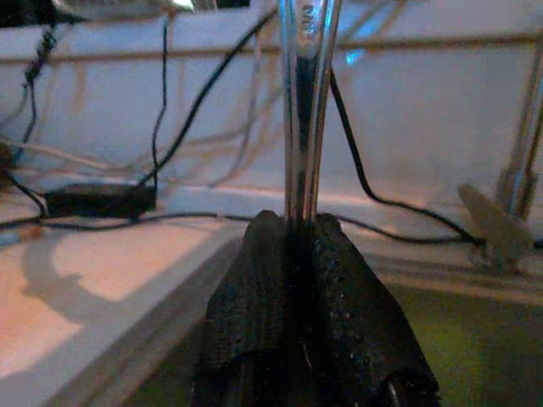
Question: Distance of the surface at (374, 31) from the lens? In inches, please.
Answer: around 12.4 inches

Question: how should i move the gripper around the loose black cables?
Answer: slowly, without snagging them

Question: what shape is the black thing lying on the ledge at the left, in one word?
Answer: rectangular

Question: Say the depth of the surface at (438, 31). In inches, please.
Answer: around 11.9 inches

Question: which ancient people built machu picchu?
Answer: the inca

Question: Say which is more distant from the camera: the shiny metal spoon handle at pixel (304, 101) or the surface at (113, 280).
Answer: the surface at (113, 280)

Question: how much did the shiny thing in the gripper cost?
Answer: i can't tell its price from a photo.

